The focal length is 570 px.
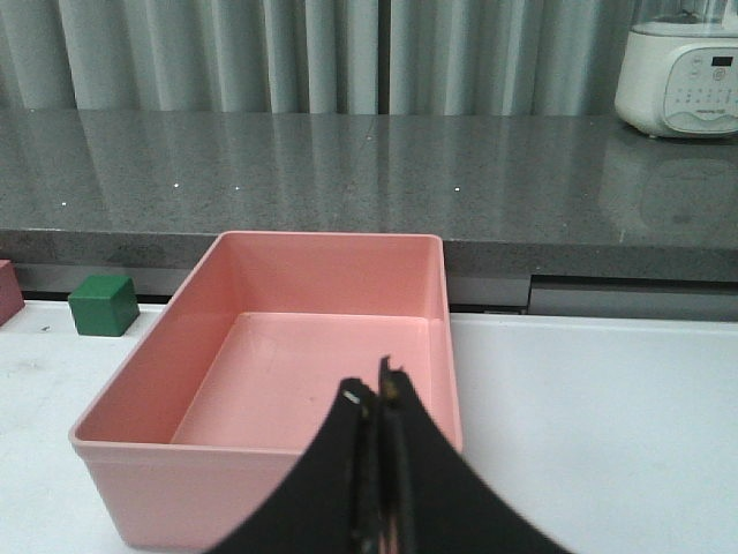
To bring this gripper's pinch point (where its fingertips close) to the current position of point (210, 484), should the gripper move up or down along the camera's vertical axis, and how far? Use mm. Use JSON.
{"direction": "down", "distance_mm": 103}

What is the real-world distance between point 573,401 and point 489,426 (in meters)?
0.089

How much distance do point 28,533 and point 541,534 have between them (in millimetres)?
457

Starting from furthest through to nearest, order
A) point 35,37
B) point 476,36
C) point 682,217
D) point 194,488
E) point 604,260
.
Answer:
1. point 35,37
2. point 476,36
3. point 682,217
4. point 604,260
5. point 194,488

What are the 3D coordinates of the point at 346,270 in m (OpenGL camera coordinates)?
(-0.020, -0.008, -0.618)

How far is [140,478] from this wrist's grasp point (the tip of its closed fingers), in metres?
0.292

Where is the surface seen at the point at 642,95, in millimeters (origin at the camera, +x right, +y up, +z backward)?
(462, 280, -954)

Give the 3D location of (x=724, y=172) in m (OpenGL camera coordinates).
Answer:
(0.516, 0.131, -0.822)

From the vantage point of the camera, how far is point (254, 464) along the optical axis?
1.106 feet

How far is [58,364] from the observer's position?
22.86 inches

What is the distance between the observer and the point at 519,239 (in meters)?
0.616

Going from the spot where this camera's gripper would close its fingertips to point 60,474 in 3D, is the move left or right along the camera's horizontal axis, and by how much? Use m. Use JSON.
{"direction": "left", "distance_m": 0.244}

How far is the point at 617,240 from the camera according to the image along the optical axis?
61.1 cm

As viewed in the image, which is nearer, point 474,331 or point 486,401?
point 486,401

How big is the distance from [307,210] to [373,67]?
0.564 metres

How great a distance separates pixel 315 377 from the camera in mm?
547

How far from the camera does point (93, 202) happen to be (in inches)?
28.38

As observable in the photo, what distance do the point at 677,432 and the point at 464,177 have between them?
0.438 meters

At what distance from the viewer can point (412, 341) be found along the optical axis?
60.2 cm

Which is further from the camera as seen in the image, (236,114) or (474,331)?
(236,114)

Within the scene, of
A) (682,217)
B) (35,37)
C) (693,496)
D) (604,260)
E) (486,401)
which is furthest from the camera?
(35,37)

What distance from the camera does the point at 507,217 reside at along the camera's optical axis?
2.202 feet

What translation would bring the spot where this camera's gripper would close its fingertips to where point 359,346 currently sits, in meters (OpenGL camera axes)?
(-0.009, -0.055, -0.475)

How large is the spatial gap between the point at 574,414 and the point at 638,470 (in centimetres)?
7.0

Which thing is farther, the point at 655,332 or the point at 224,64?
the point at 224,64

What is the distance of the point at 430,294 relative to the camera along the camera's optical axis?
608mm

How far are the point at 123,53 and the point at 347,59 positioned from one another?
1.581 feet
